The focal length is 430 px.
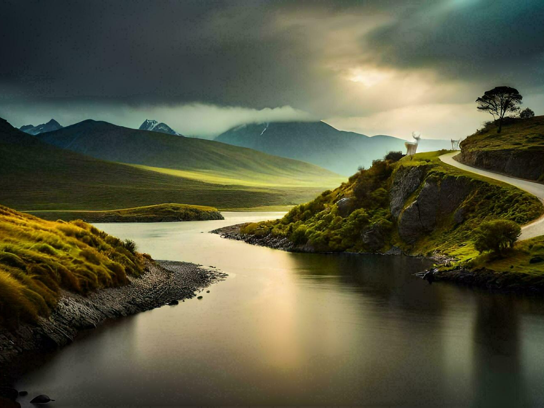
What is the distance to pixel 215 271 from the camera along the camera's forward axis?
4355 centimetres

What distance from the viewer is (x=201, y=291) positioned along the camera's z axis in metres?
33.7

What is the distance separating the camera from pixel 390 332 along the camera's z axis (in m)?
22.8

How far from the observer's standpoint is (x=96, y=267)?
91.7ft

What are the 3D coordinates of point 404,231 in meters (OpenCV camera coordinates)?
(16.23, 3.40, 53.09)

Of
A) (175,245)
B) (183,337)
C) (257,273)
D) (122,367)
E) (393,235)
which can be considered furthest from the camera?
(175,245)

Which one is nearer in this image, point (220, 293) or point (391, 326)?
point (391, 326)

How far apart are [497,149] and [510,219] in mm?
20703

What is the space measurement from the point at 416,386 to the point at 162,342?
11941mm

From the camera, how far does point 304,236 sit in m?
62.5

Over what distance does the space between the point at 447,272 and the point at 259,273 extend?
688 inches

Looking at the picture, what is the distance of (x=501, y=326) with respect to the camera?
23.3 meters

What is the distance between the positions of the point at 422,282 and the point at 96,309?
24630 mm

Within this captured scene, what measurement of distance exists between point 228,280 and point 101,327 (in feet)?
53.8

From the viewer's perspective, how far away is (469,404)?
14.7 metres

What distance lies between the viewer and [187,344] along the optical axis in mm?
21221

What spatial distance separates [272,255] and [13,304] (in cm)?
4013

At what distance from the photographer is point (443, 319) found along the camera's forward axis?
81.8 ft

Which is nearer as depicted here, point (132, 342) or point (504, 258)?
point (132, 342)

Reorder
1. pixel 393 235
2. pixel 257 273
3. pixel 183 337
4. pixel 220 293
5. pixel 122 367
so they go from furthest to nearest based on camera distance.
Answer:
1. pixel 393 235
2. pixel 257 273
3. pixel 220 293
4. pixel 183 337
5. pixel 122 367

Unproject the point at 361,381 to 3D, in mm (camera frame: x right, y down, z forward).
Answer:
(3463, 6823, 16689)

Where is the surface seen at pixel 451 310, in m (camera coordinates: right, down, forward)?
(11.07, 6.58, 26.64)

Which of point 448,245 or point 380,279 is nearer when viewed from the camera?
point 380,279
